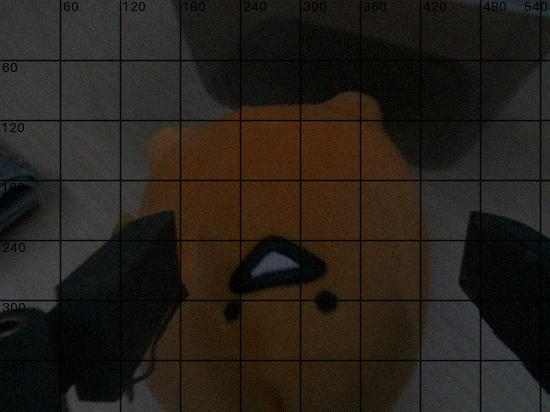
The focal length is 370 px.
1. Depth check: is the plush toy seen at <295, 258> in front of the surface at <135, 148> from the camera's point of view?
Yes
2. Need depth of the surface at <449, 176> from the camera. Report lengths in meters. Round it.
Roughly 0.24 m
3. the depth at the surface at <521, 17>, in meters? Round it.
Roughly 0.14 m
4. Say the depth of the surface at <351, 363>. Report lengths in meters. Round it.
Roughly 0.11 m
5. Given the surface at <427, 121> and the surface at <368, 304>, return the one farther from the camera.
The surface at <427, 121>
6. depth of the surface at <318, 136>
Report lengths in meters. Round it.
Roughly 0.12 m
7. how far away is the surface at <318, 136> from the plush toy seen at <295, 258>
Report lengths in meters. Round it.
Roughly 0.04 m
